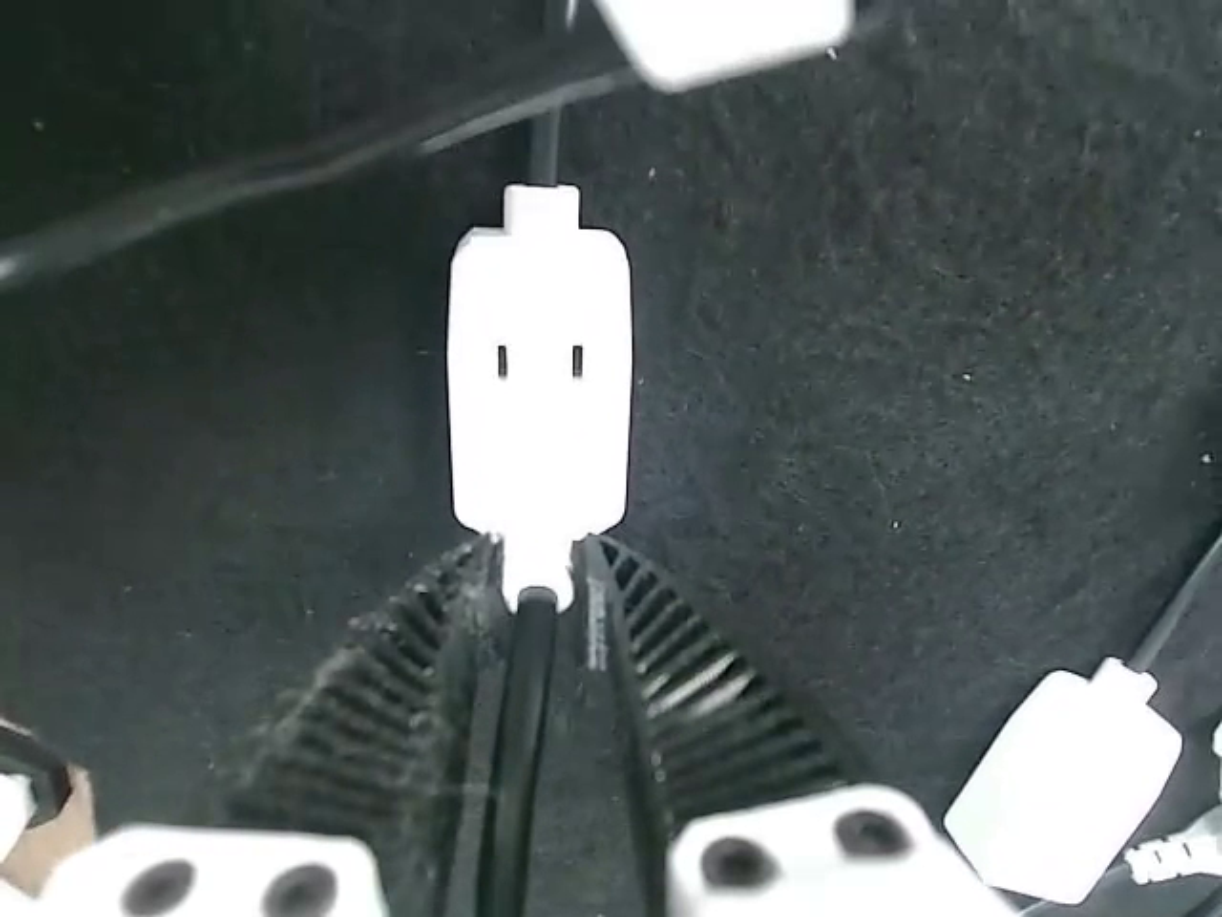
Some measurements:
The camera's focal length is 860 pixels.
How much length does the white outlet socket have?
~62 mm
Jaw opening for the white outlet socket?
~29 mm
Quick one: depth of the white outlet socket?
~134 mm
